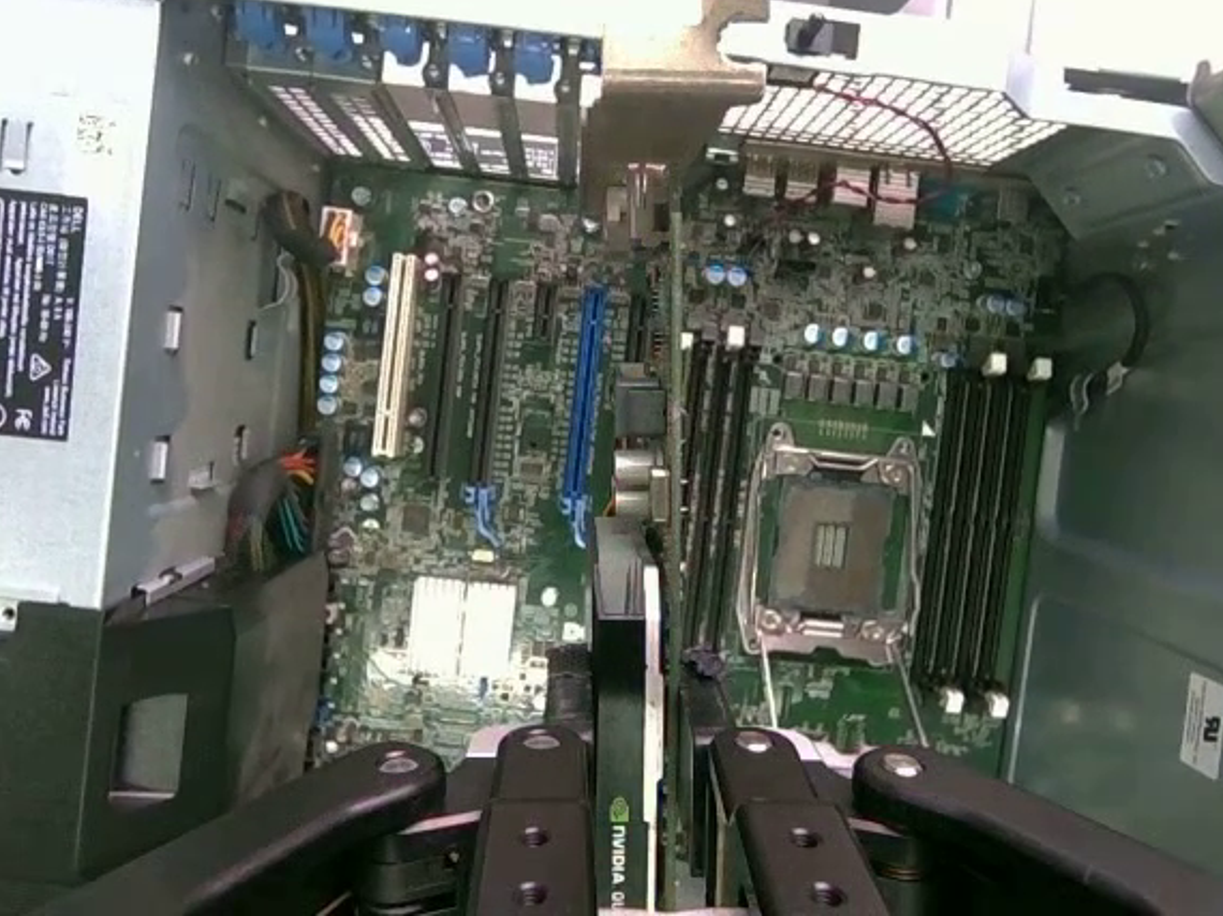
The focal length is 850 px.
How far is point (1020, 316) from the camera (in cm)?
37.3
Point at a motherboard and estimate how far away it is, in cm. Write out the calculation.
Pixel: (855, 342)
Edge pixels: (343, 461), (1033, 472)
Apparent size = sqrt((1033 - 343)^2 + (472 - 461)^2) = 690 px
True size ≈ 30.4 cm
Distance from the camera = focal length * true size / apparent size = 850 * 30.4 / 690 = 37.4 cm
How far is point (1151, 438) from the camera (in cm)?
30.7
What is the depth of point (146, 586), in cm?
24.4
